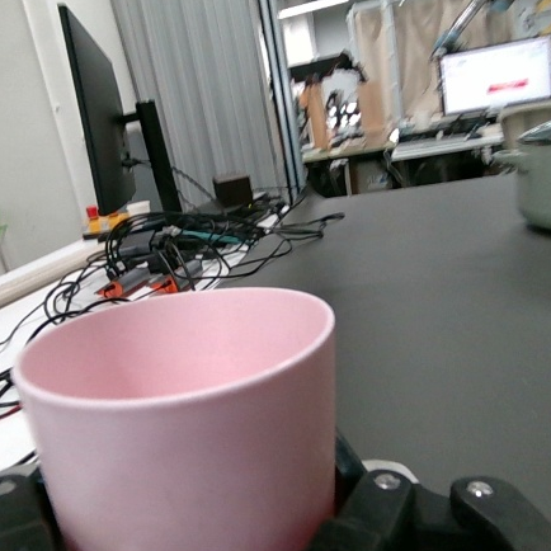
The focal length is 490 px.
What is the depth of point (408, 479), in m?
0.112
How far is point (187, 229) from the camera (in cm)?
101.9
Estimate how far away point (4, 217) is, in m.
2.484
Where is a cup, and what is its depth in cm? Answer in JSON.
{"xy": [183, 419], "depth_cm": 9.2}
